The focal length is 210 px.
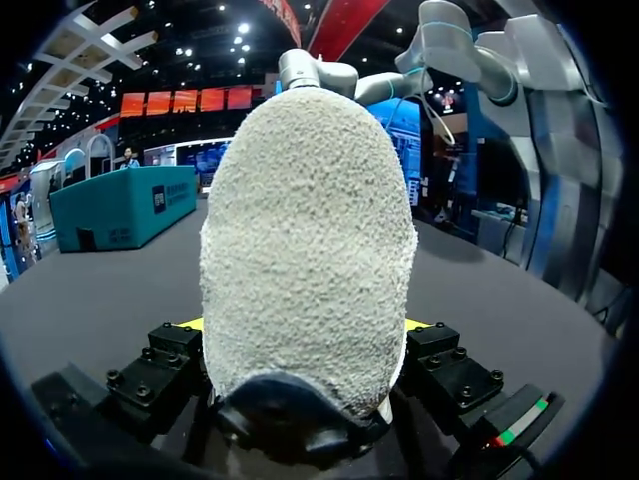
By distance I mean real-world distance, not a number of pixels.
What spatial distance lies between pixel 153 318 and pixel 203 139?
17.977 ft

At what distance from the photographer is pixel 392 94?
1.755 ft

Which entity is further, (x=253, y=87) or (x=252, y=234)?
(x=253, y=87)

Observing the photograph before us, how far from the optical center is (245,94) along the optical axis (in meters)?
4.218

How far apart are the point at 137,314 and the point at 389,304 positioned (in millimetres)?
205

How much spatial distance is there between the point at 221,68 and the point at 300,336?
591.9 cm

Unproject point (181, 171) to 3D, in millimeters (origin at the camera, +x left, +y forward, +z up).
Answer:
(349, 471, 180)

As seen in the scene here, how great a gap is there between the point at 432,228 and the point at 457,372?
44.4 cm

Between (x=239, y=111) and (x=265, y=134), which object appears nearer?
(x=265, y=134)

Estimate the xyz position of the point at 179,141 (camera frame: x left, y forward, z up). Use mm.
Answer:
(3260, 4084, 2395)

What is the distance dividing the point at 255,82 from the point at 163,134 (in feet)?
8.684

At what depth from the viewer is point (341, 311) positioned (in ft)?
0.164

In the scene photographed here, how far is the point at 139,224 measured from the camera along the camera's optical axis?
0.286 meters

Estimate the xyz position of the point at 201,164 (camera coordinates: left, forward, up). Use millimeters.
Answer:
(2717, 4499, 1826)

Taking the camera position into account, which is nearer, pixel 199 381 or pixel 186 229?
pixel 199 381

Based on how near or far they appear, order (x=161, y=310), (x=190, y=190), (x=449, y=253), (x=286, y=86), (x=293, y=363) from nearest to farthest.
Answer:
1. (x=293, y=363)
2. (x=161, y=310)
3. (x=449, y=253)
4. (x=286, y=86)
5. (x=190, y=190)

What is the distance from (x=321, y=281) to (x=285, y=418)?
0.040m

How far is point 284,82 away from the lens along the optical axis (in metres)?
0.380

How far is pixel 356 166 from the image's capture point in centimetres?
5.3

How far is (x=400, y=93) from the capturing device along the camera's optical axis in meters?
0.539

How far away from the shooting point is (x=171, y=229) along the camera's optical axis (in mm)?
396

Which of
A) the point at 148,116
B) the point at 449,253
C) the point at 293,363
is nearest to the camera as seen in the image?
the point at 293,363

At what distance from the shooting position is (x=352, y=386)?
1.95 inches
